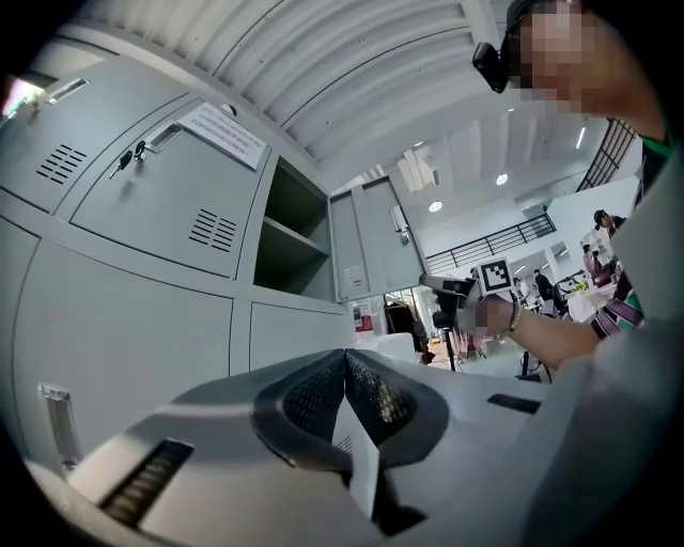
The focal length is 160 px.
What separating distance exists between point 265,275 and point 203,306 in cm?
45.7

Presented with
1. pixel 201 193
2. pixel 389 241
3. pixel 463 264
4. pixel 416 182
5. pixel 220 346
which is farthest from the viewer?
pixel 463 264

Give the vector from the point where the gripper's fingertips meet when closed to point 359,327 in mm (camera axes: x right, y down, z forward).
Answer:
(56, 137, 429)

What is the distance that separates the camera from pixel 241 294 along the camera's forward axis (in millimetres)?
231

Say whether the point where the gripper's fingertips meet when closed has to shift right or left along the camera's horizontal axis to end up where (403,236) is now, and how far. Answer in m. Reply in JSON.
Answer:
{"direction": "right", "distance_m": 0.165}

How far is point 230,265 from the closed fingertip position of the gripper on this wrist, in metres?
0.229

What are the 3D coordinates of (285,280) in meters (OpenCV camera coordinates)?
(-0.231, 0.034, 0.655)

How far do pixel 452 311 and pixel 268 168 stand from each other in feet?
1.905

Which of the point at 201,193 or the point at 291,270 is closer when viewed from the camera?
the point at 201,193

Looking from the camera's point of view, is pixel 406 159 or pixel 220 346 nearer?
pixel 220 346

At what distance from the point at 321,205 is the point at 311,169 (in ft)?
3.239

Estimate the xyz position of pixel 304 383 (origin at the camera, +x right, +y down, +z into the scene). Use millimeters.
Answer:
(-17, 50, 64)

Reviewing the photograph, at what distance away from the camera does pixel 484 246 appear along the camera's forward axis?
4.611m

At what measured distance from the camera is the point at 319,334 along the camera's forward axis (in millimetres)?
343

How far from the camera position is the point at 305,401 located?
0.198 feet

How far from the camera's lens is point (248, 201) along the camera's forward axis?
290 millimetres

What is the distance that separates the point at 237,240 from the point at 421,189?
5.727 m

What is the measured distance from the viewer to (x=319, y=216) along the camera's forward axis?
665 millimetres

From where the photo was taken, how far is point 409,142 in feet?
3.545

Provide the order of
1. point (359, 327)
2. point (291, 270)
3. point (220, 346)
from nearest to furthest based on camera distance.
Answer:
point (220, 346) → point (359, 327) → point (291, 270)

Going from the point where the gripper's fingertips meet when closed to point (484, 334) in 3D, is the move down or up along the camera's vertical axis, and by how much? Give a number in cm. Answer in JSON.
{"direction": "down", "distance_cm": 7.6}

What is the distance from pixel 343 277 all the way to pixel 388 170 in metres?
4.701

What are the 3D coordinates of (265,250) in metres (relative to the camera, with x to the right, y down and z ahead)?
(-0.237, -0.069, 0.479)

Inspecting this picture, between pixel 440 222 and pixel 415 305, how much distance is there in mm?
5109

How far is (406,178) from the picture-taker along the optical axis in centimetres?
427.2

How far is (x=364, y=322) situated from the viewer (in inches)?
21.49

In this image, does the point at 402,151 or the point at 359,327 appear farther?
the point at 402,151
